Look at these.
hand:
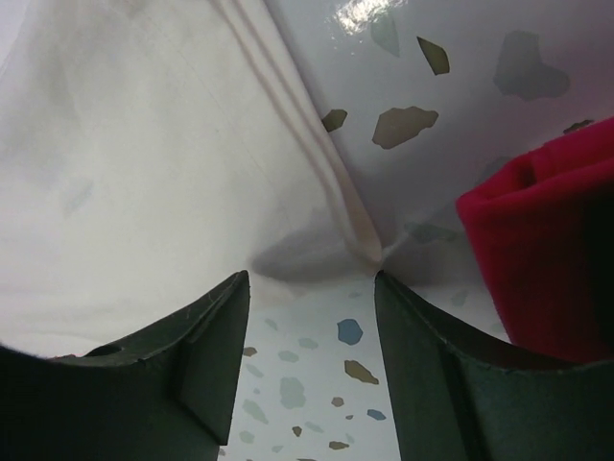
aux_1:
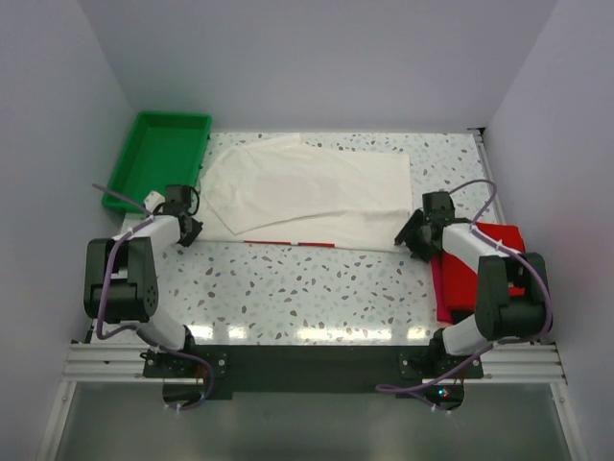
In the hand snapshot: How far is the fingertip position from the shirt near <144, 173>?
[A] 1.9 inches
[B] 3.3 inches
[B] 3.3 inches
